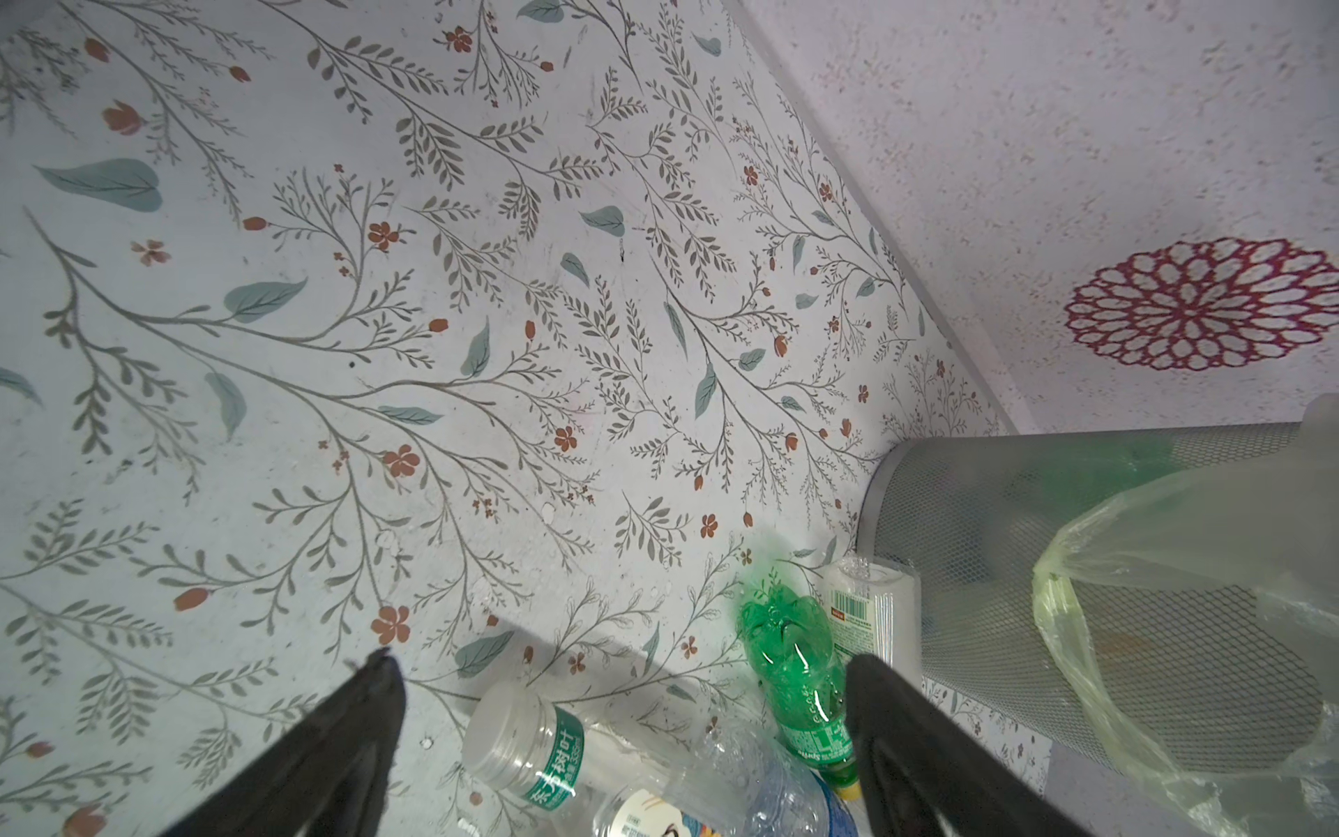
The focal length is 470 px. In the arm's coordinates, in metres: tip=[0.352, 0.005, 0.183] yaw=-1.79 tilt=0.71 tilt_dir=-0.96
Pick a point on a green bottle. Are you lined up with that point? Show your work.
Green bottle: pixel (783, 623)
Spot straight below the gripper: (453, 530)
Offset right in the image ~ 0.206 m
Offset up in the image ~ -0.073 m
Image right, in the arm's axes = (cos(yaw), sin(yaw)) = (cos(-1.79), sin(-1.79)) = (-0.217, -0.976)
Image up, in the arm's axes = (-sin(yaw), cos(yaw)) = (0.976, -0.217)
Move = offset right * image right + offset up * image up = 0.206 * (-0.217, -0.976) + (-0.073) * (0.976, -0.217) = (-0.116, -0.185) m
Goal = tip + move = (0.352, 0.005) + (-0.116, -0.185) = (0.236, -0.180) m
Distance to move = sqrt((-0.116)**2 + (-0.185)**2) = 0.218 m
Lined up (within 0.02 m)? 0.218 >= 0.02, so no
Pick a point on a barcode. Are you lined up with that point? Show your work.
Barcode: pixel (853, 605)
Spot straight below the gripper: (453, 530)
Offset right in the image ~ 0.284 m
Offset up in the image ~ -0.076 m
Image right, in the arm's axes = (cos(yaw), sin(yaw)) = (cos(-1.79), sin(-1.79)) = (-0.217, -0.976)
Image up, in the arm's axes = (-sin(yaw), cos(yaw)) = (0.976, -0.217)
Move = offset right * image right + offset up * image up = 0.284 * (-0.217, -0.976) + (-0.076) * (0.976, -0.217) = (-0.136, -0.261) m
Goal = tip + move = (0.352, 0.005) + (-0.136, -0.261) = (0.216, -0.256) m
Distance to move = sqrt((-0.136)**2 + (-0.261)**2) = 0.294 m
Lined up (within 0.02 m)? 0.294 >= 0.02, so no
